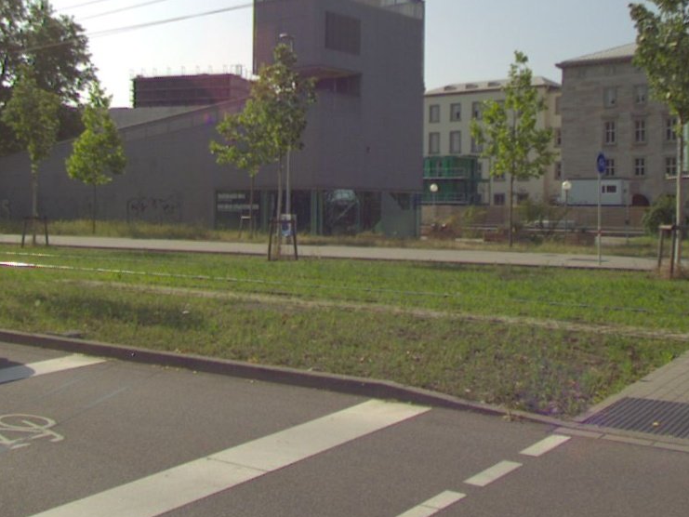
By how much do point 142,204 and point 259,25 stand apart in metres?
13.2

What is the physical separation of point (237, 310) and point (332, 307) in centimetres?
124

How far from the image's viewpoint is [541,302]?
522 inches

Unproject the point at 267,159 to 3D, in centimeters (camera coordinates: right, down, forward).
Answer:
(-352, -434, 4128)

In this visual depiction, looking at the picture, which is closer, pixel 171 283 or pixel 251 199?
pixel 171 283

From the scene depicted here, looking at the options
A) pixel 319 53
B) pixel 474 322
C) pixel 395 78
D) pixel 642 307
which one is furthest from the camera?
pixel 395 78

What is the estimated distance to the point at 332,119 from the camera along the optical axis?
1852 inches

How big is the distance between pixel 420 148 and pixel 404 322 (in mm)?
43499

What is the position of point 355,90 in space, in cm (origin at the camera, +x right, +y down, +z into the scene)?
(53, -869, 4900)

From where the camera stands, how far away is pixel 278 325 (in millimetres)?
10164

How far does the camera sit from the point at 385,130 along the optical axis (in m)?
50.7

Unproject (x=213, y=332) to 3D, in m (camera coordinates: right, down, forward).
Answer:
(-1.36, 0.73, 9.51)

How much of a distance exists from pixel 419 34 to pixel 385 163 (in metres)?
8.08

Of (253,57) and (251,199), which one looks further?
(253,57)

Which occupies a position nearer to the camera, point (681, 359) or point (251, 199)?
point (681, 359)

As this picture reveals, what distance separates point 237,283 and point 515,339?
7.76 m

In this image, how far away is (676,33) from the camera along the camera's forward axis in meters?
17.5

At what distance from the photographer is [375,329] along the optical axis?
9943 millimetres

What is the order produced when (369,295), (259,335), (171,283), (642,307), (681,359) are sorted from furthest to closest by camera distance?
(171,283)
(369,295)
(642,307)
(259,335)
(681,359)

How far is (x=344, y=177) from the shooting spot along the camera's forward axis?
47.9m

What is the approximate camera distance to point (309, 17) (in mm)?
46203

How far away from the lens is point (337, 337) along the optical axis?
9241 millimetres

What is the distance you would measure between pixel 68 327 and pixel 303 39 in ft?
126
